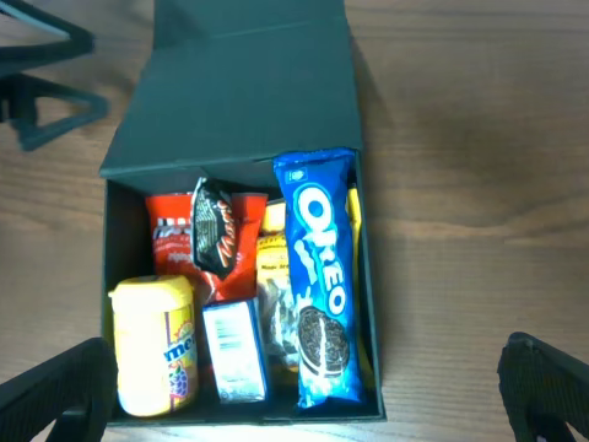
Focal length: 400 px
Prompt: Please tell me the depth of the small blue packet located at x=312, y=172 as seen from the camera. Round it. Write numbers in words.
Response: twenty-seven centimetres

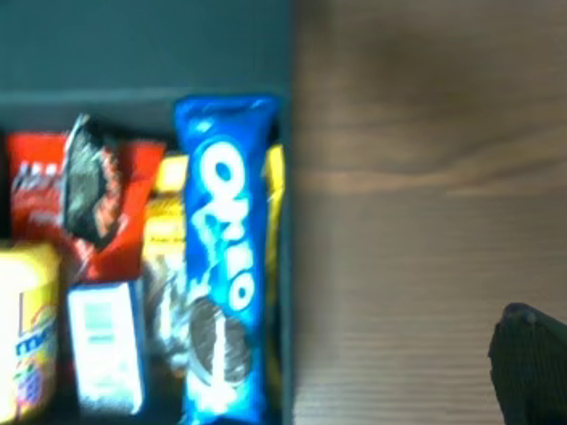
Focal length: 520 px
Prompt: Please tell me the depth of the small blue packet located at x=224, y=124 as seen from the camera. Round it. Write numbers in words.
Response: twenty-eight centimetres

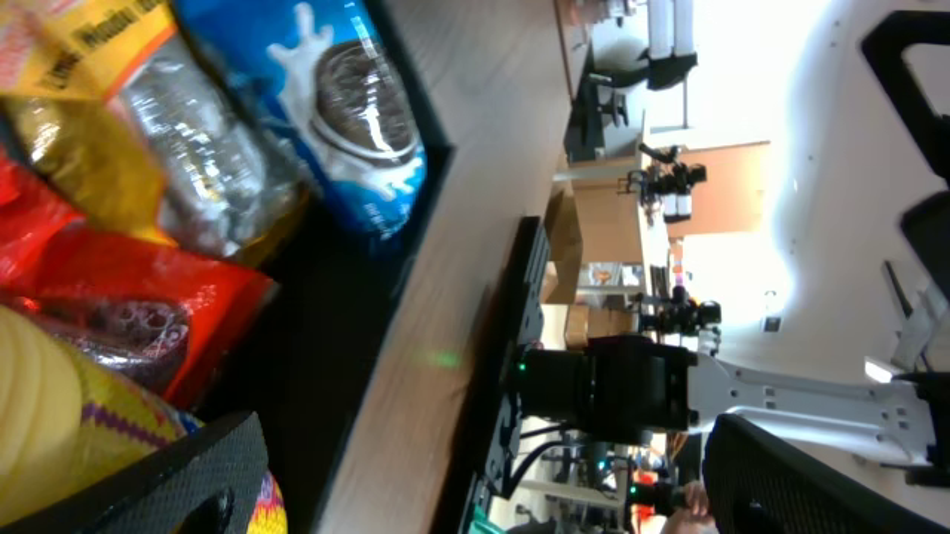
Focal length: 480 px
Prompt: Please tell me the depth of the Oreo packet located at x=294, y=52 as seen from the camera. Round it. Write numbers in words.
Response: twelve centimetres

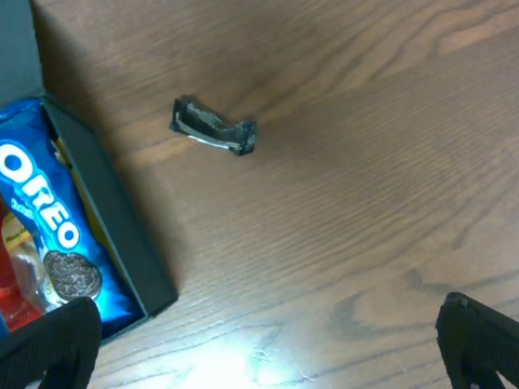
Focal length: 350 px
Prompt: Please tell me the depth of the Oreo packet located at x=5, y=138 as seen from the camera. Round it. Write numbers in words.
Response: twenty-four centimetres

